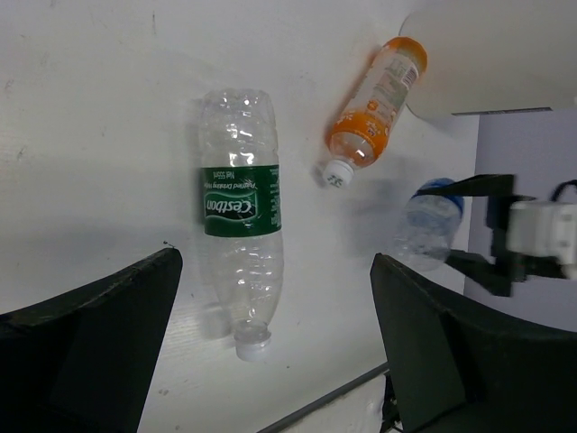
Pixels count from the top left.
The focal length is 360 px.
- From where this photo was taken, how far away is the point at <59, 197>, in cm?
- 23.1 cm
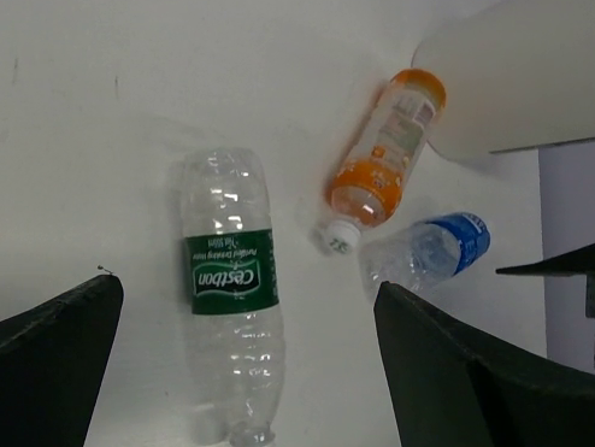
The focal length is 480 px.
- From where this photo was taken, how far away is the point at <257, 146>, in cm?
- 40.6 cm
